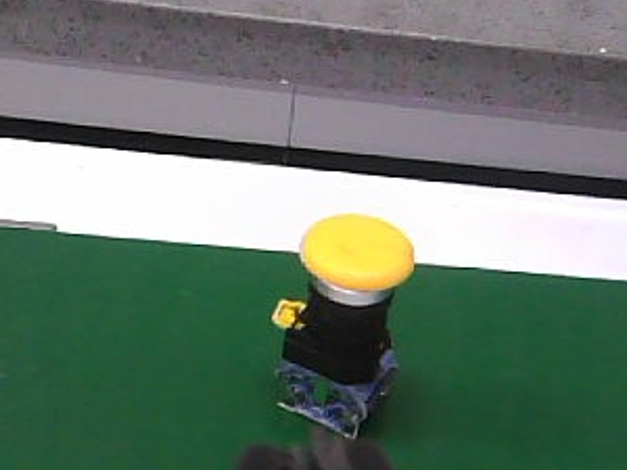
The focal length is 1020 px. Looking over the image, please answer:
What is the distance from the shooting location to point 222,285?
42.2 centimetres

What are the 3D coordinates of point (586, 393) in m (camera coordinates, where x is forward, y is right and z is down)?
(0.393, 0.105, 0.061)

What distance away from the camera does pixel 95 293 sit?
411mm

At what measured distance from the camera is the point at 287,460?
10.8 cm

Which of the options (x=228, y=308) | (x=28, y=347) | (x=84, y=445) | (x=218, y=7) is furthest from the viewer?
(x=218, y=7)

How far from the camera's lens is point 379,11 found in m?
0.592

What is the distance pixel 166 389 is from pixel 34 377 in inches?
1.89

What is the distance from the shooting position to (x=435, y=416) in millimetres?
375

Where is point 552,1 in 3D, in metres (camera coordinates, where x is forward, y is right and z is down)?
(0.633, 0.145, -0.142)

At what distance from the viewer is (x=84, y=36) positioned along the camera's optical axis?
580 mm

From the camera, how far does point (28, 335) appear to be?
38.7 centimetres

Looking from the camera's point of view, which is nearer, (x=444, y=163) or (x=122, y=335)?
(x=122, y=335)

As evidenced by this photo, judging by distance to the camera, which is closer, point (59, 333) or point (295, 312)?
point (295, 312)

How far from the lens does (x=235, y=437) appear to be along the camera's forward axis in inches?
14.04

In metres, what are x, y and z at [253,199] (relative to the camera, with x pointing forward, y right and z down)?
(0.598, -0.035, -0.021)

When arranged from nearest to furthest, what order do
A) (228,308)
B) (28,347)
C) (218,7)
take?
(28,347), (228,308), (218,7)

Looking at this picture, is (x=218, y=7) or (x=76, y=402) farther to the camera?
(x=218, y=7)

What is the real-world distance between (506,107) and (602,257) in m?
0.103

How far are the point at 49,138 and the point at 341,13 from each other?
195mm

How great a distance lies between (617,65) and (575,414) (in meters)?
0.264

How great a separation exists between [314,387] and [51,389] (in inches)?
3.74

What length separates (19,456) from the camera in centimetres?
34.0

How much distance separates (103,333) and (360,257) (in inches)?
4.72
